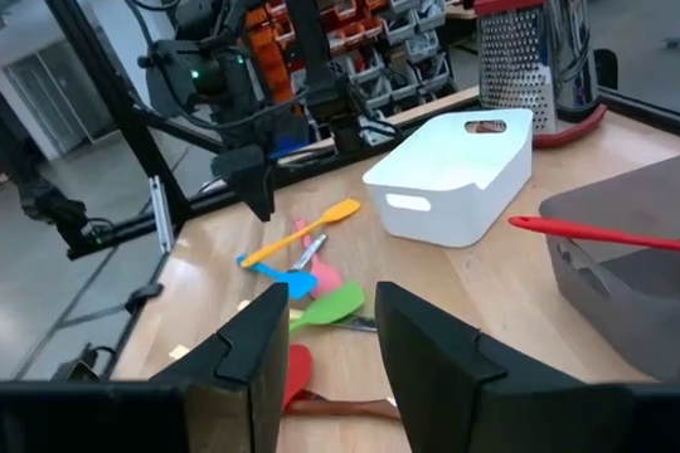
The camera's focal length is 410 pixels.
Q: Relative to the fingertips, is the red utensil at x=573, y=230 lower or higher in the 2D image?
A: higher
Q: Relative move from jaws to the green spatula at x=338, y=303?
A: right: 3.8 cm, down: 17.1 cm, forward: 28.1 cm
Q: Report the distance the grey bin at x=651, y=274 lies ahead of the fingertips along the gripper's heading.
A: 20.6 cm
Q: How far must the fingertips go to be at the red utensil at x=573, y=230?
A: 25.7 cm
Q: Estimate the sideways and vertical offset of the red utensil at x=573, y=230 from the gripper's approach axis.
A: right: 18.8 cm, down: 4.5 cm
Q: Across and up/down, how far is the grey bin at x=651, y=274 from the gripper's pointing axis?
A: right: 29.0 cm, down: 9.8 cm
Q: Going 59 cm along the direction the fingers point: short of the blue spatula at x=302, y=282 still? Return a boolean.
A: false
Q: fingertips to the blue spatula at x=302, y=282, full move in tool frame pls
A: right: 0.1 cm, down: 16.0 cm, forward: 30.8 cm
